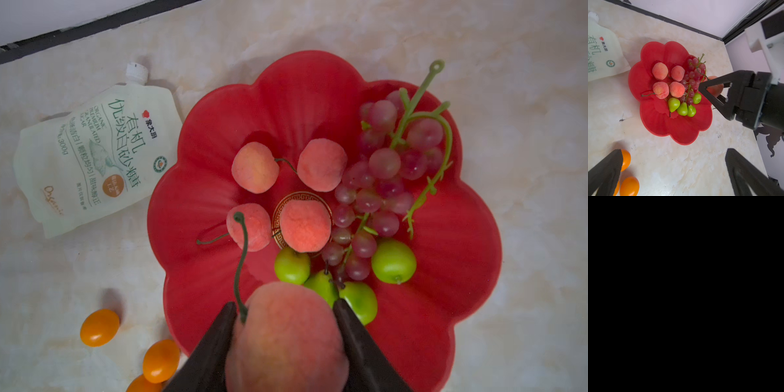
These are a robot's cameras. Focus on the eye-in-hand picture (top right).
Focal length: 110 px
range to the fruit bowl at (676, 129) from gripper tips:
17.4 cm
